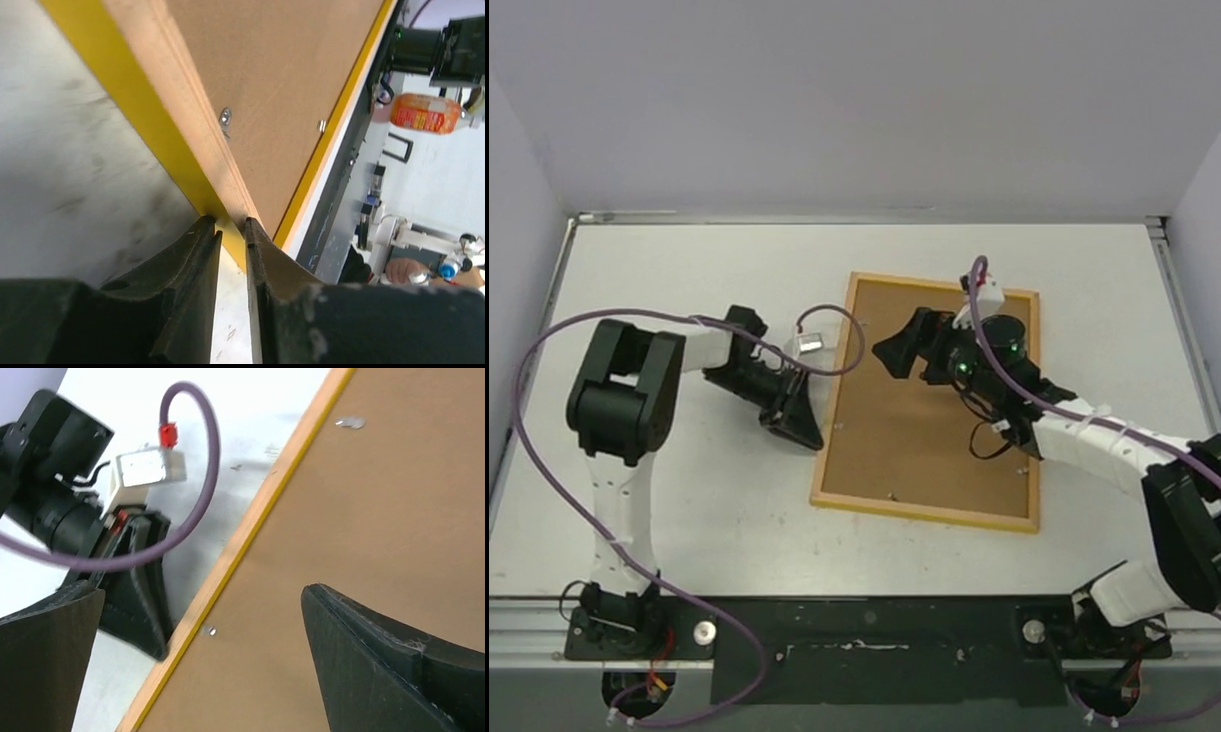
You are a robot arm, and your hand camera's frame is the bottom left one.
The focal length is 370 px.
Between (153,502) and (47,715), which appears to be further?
(153,502)

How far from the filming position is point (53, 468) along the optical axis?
29.4 centimetres

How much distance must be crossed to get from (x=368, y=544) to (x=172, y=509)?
20.6 cm

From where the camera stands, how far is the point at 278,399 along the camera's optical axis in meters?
0.355

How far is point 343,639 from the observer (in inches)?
4.36

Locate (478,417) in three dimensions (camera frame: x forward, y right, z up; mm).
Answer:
(262, 160, 90)

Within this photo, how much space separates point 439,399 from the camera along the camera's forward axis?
27.8 centimetres

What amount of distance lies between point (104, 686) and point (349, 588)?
263 mm

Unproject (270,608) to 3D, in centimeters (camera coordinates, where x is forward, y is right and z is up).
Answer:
(29.0, 2.1, -4.5)

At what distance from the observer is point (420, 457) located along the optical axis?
0.272 metres

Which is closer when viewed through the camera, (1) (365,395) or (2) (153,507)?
(1) (365,395)

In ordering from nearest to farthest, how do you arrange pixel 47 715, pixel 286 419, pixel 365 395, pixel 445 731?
pixel 445 731, pixel 47 715, pixel 365 395, pixel 286 419

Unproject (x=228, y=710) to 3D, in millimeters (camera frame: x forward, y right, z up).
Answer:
(283, -11, -123)

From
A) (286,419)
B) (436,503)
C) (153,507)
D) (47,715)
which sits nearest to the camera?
(47,715)

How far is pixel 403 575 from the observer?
0.829 ft

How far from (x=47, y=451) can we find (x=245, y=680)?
0.245 metres

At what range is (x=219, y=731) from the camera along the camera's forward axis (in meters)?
0.282

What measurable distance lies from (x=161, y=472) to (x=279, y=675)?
0.561 feet

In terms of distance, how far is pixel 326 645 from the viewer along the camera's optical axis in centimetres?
12.4

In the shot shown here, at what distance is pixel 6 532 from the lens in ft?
1.865

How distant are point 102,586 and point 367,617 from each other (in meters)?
0.239

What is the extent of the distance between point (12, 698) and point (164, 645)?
0.233 m

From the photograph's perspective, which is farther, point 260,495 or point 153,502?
point 153,502
